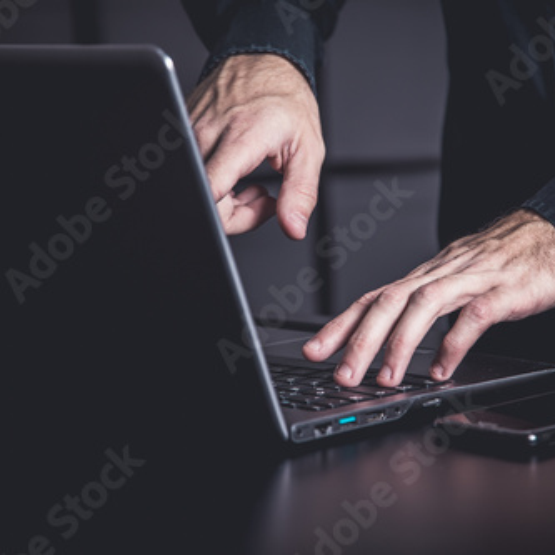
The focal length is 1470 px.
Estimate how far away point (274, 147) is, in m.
1.01
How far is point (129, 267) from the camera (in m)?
0.79
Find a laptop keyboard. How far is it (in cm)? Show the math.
Location: (330, 392)
Opposite edges: (274, 387), (445, 382)
Span in pixels = sqrt((445 - 274)^2 + (387 - 382)^2) = 171 px
Real span ≈ 10.2 cm
Depth = focal length * real span / span in pixels = 1470 * 10.2 / 171 = 87.7 cm
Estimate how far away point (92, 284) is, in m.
0.81
